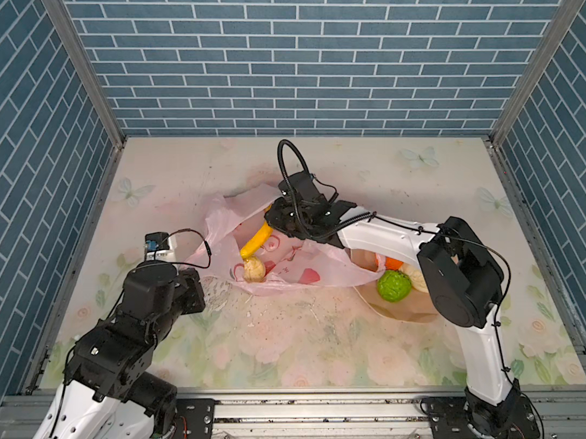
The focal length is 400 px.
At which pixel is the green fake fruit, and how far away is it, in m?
(394, 286), 0.861 m
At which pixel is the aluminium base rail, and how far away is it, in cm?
(402, 421), 76.5 cm
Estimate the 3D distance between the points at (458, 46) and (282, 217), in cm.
64.4
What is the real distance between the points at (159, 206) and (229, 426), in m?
0.56
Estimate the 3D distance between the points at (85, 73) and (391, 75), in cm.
82.3
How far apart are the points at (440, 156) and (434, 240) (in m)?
0.71
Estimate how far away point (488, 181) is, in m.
1.16
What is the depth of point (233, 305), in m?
0.90
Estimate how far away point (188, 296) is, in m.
0.66
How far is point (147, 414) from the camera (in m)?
0.63
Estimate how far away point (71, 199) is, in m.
1.03
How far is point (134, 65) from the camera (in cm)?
107.3
